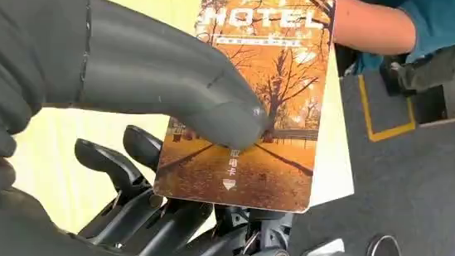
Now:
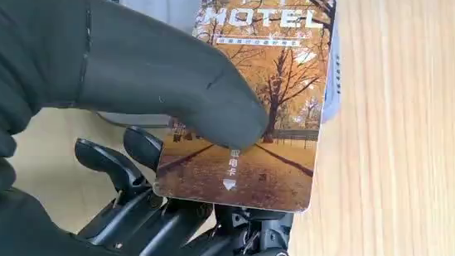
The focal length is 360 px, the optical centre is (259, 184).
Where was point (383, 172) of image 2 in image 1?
[84, 188]
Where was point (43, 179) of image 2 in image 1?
out of view
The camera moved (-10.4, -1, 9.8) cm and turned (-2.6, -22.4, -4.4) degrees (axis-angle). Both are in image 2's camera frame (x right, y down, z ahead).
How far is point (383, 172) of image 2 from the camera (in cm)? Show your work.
In image 1: (84, 188)
Lens distortion: small
Without the rotation = (84, 188) rotated by (2.6, 22.4, 4.4) degrees = (237, 165)
Shift in x = 237 - 383 = -146 px
Pixels from centre = 237 - 259 = -22 px
Depth = (focal length * move right - pixels from centre * move ahead) / shift = (360 * (-10.4) - (-22) * 9.8) / (-146) = (-3744 - (-215.6)) / (-146) = -3528.4 / (-146) = 24.2 cm
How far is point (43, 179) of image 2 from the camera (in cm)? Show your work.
In image 1: out of view, so can't triangulate
Depth ~ 17.2 cm
